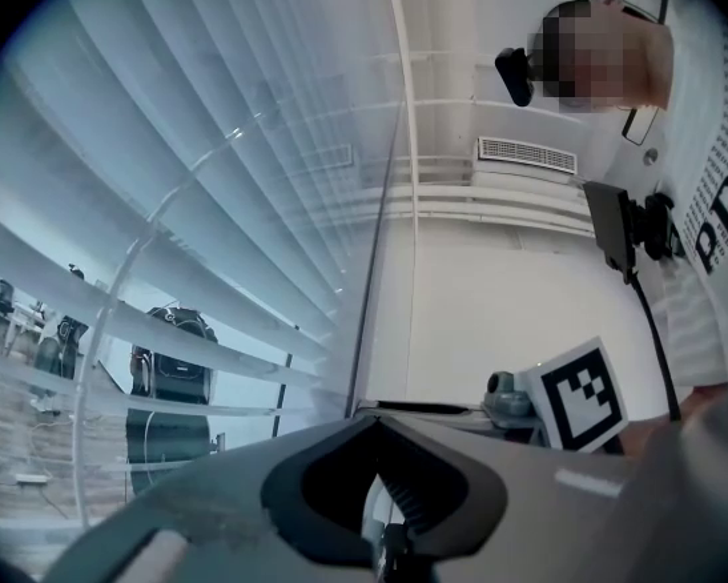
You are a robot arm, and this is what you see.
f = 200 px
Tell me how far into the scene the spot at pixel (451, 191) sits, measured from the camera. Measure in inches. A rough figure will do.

54 inches

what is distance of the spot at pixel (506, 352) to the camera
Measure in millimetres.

1238 millimetres

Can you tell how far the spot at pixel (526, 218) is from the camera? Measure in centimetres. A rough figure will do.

139 centimetres

